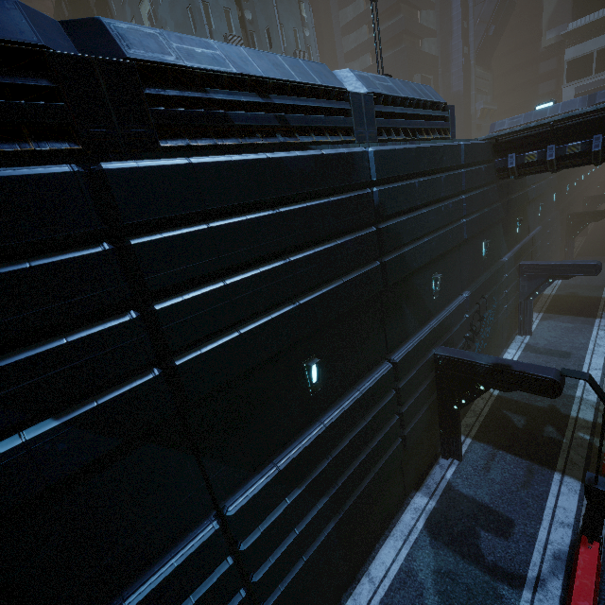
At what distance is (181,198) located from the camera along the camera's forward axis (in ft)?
14.6

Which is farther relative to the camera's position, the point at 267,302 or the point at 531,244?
the point at 531,244

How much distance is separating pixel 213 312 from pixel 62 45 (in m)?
4.08

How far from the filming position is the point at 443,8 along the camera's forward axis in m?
38.2

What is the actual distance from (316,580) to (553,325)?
21.5 m

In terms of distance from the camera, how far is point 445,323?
11617 mm

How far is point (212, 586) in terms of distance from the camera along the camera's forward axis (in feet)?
17.9

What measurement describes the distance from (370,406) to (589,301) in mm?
24199

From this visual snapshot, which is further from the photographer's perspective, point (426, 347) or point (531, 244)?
point (531, 244)

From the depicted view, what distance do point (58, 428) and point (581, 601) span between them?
1156cm

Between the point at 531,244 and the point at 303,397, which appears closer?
the point at 303,397

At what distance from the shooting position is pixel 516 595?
26.8 ft

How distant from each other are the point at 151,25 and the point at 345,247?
86.5 ft

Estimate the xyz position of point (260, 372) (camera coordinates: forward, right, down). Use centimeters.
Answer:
(601, -84, 140)

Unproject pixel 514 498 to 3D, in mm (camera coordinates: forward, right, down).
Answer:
(10477, 7350, 6793)

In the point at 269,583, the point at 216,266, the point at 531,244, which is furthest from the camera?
the point at 531,244

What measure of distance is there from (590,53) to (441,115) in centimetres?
4530

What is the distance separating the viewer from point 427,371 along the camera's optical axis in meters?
10.9

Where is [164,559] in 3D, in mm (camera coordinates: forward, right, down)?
(5000, -2289, 4242)

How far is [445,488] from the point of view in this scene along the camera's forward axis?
1130 centimetres

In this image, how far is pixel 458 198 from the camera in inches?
448

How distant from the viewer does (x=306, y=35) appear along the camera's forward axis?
25.3 metres

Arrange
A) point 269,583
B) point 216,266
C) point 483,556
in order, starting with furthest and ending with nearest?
point 483,556 > point 269,583 > point 216,266
